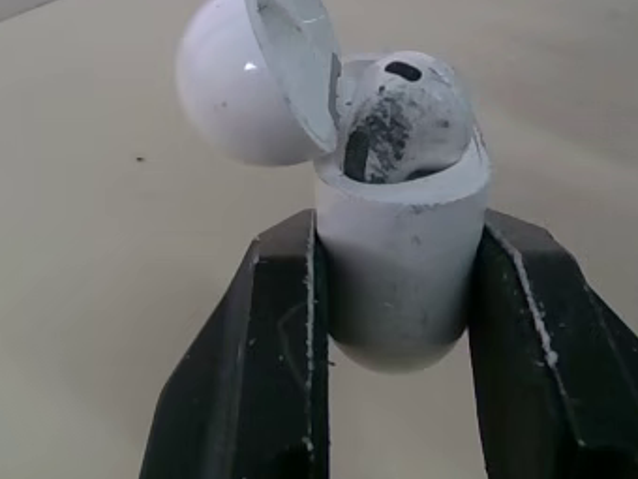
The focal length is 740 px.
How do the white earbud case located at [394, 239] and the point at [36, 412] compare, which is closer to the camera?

The white earbud case located at [394, 239] is closer.

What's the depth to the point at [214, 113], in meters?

Approximately 0.073 m.

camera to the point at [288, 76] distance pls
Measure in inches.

About 2.9 in.

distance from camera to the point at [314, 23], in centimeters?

The depth is 8.9 cm.

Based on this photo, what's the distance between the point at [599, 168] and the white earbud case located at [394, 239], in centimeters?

Around 17.7 cm, point to point.

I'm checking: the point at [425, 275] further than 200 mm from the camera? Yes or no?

No

